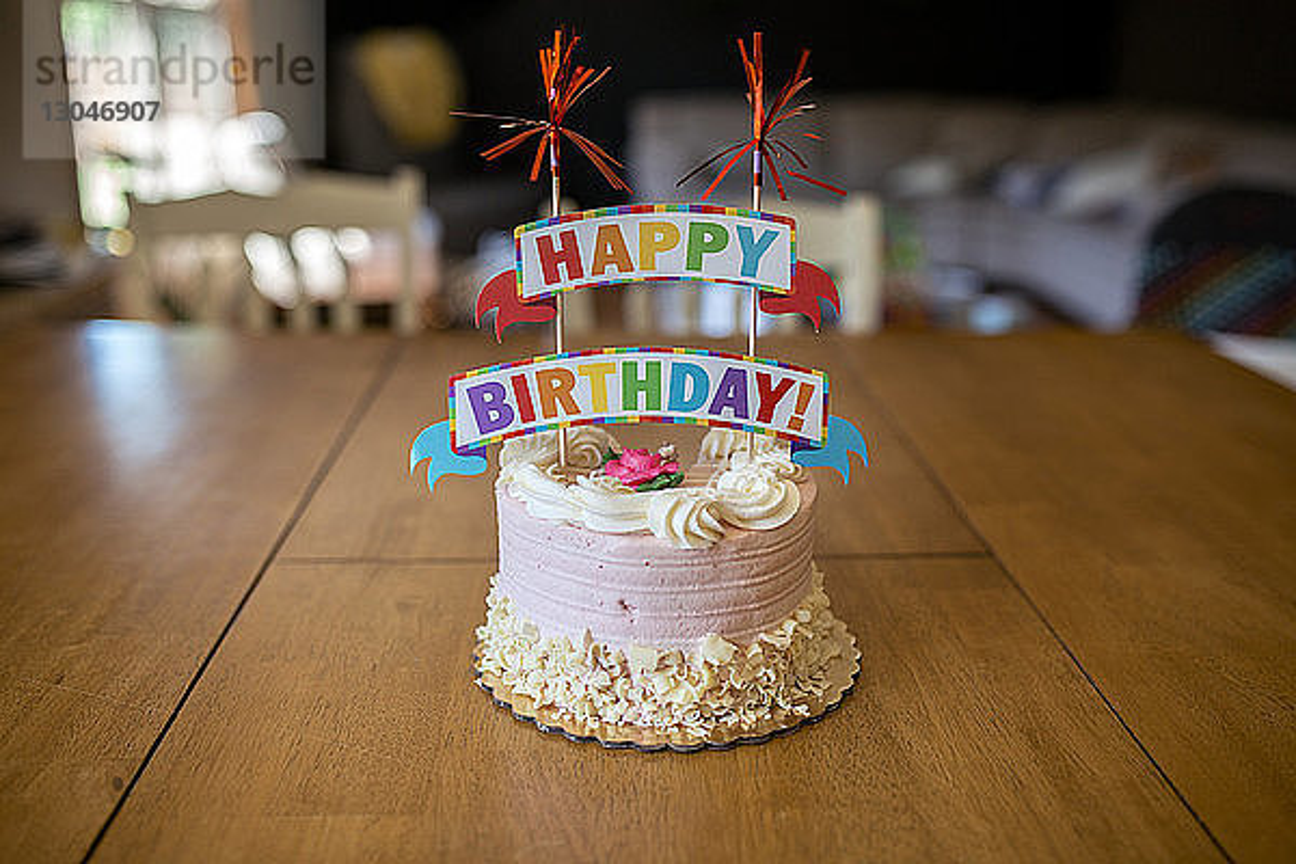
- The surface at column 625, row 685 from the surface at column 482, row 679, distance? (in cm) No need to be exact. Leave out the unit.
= 10
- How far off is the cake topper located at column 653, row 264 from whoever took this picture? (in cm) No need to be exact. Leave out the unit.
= 98
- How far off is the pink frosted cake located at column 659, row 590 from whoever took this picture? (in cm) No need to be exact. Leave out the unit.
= 95
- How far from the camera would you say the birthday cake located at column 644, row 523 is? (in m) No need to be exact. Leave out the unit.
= 0.96
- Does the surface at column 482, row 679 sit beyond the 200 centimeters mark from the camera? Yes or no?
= no
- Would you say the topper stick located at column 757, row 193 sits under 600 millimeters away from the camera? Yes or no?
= no
